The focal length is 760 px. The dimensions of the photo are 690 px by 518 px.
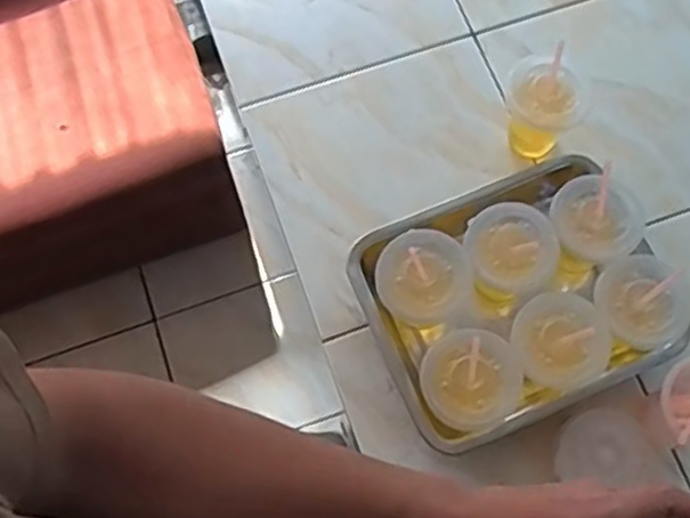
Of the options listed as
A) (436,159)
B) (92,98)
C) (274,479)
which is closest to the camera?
(274,479)

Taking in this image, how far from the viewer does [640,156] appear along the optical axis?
87.7 centimetres

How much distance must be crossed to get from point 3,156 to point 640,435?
1.05 meters

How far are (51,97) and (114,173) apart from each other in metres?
0.19

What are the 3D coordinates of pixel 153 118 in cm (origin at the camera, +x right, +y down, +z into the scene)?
(-31.4, -23.1, 126.9)

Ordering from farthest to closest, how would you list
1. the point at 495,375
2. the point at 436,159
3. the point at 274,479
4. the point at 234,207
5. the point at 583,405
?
the point at 234,207 > the point at 436,159 > the point at 583,405 > the point at 495,375 > the point at 274,479

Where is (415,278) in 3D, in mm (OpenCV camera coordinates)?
(67, 19, 722)

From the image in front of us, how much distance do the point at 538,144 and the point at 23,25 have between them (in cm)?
94.3

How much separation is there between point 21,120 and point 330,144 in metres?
0.65

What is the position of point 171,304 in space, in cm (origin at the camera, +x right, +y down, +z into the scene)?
(-34.2, 8.9, 152.4)

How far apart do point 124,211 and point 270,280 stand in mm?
366

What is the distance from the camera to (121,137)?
1.24 metres

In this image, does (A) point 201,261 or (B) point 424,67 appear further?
(A) point 201,261

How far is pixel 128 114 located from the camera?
1.27 metres

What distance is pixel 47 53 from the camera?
1.32 meters

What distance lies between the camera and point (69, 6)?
4.419 feet

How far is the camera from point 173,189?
1.27 metres

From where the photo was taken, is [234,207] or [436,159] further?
[234,207]

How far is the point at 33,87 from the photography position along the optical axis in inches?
51.28

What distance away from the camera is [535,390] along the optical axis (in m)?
0.77

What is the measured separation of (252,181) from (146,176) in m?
0.39

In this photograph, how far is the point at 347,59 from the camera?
0.92m
